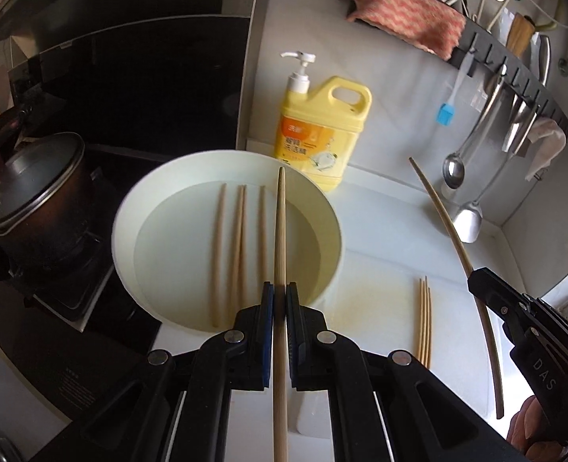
Question: Using depth, how far is the spot at (332, 111) from the spot at (434, 357) in cm?
Answer: 40.3 centimeters.

Question: Does the gap between the lens and the spot at (371, 291) exceed 25 centimeters?
Answer: Yes.

Question: I want the one farther from the camera, the spot at (332, 111) or the spot at (96, 299).
Answer: The spot at (332, 111).

